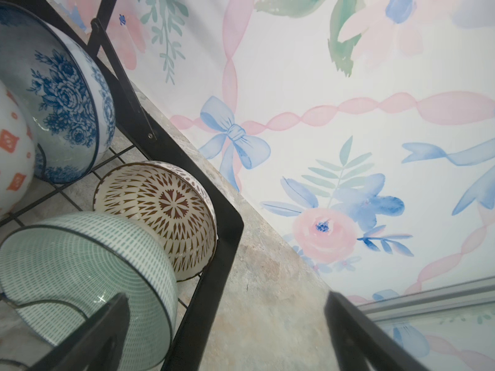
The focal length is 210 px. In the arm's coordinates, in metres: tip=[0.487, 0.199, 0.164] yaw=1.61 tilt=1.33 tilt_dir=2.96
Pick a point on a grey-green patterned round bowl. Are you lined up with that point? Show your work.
Grey-green patterned round bowl: at (49, 258)
Going straight down, the gripper lands at: (167, 326)
Offset right in the picture ~ -0.069 m
Offset up in the picture ~ 0.037 m
Picture right, in the arm's axes = (cos(yaw), sin(yaw)) = (cos(1.61), sin(1.61)) = (-0.039, 0.999)
Picture up, in the arm's axes = (-sin(yaw), cos(yaw)) = (-0.999, -0.039)
Move = offset right * picture right + offset up * picture up = -0.069 * (-0.039, 0.999) + 0.037 * (-0.999, -0.039) = (-0.034, -0.070) m
Goal = tip + move = (0.487, 0.199) + (-0.034, -0.070) = (0.453, 0.129) m
Length of the move = sqrt((-0.034)**2 + (-0.070)**2) = 0.078 m
Lined up (within 0.02 m)? 0.078 >= 0.02, so no
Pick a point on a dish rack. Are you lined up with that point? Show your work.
Dish rack: at (137, 125)
Going straight down, the gripper lands at: (167, 326)
Offset right in the picture ~ -0.060 m
Offset up in the picture ~ 0.189 m
Picture right, in the arm's axes = (cos(yaw), sin(yaw)) = (cos(1.61), sin(1.61)) = (-0.039, 0.999)
Picture up, in the arm's axes = (-sin(yaw), cos(yaw)) = (-0.999, -0.039)
Move = offset right * picture right + offset up * picture up = -0.060 * (-0.039, 0.999) + 0.189 * (-0.999, -0.039) = (-0.186, -0.067) m
Goal = tip + move = (0.487, 0.199) + (-0.186, -0.067) = (0.301, 0.132) m
Length of the move = sqrt((-0.186)**2 + (-0.067)**2) = 0.198 m
Lined up (within 0.02 m)? 0.198 >= 0.02, so no
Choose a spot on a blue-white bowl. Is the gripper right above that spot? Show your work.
Blue-white bowl: at (43, 66)
Going straight down, the gripper lands at: (167, 326)
Offset right in the picture ~ -0.146 m
Offset up in the picture ~ 0.170 m
Picture right, in the arm's axes = (cos(yaw), sin(yaw)) = (cos(1.61), sin(1.61)) = (-0.039, 0.999)
Picture up, in the arm's axes = (-sin(yaw), cos(yaw)) = (-0.999, -0.039)
Move = offset right * picture right + offset up * picture up = -0.146 * (-0.039, 0.999) + 0.170 * (-0.999, -0.039) = (-0.164, -0.152) m
Goal = tip + move = (0.487, 0.199) + (-0.164, -0.152) = (0.323, 0.047) m
Length of the move = sqrt((-0.164)**2 + (-0.152)**2) = 0.224 m
Lined up (within 0.02 m)? 0.224 >= 0.02, so no
